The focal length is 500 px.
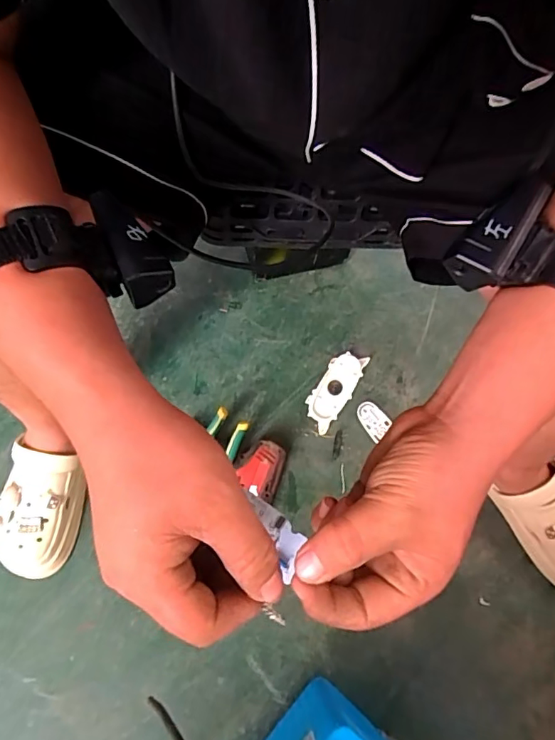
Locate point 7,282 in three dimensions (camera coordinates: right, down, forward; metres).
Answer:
(-0.136, -0.044, 0.252)

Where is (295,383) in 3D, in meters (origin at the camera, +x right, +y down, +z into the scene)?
(0.031, 0.022, 0.856)

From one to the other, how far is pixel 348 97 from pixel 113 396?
0.751 ft

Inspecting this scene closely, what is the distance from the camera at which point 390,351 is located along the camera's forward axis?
875 mm

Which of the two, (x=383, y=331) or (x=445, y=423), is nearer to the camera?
(x=445, y=423)

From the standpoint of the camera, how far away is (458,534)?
252mm

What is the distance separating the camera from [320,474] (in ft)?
2.64

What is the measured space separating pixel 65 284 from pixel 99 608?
63.6cm

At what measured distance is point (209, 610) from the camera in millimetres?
236

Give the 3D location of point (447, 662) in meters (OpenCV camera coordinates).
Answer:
(0.242, 0.417, 0.715)

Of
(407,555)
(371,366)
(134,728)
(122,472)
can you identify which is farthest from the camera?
(371,366)

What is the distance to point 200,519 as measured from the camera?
225mm

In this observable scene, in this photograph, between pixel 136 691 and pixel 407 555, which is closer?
pixel 407 555

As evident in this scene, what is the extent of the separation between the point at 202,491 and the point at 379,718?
64.6 cm

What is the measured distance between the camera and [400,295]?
910 millimetres

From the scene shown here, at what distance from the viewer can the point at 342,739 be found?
47.7cm

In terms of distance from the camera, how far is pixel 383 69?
11.46 inches

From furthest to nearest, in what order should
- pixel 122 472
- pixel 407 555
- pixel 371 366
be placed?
pixel 371 366
pixel 407 555
pixel 122 472

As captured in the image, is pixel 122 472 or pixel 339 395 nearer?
pixel 122 472

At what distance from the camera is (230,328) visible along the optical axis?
0.89 metres

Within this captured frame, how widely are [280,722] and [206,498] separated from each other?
1.979 ft

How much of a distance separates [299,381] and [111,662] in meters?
0.50

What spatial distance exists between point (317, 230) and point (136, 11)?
41.6 centimetres
